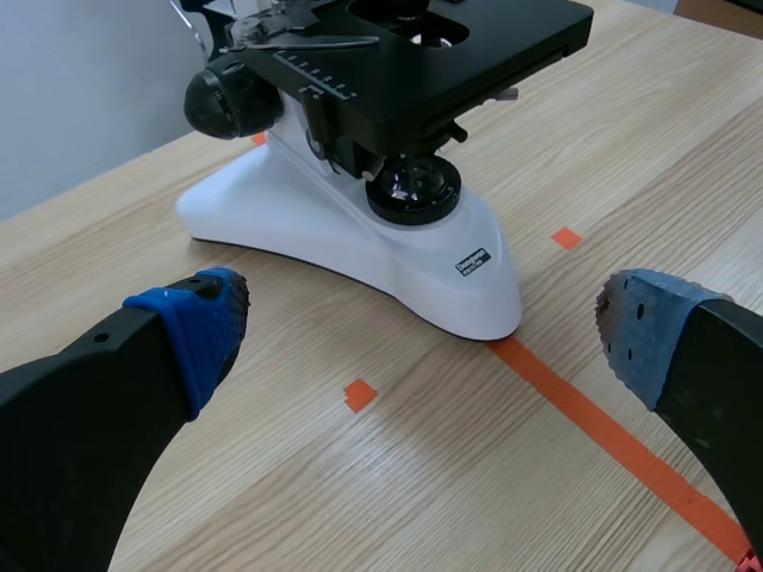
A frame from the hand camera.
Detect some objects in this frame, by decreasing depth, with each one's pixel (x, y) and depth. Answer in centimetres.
orange tape: [565, 237]; 38.7 cm
orange tape: [358, 395]; 31.6 cm
orange tape: [700, 511]; 25.5 cm
white and black microscope: [357, 101]; 19.4 cm

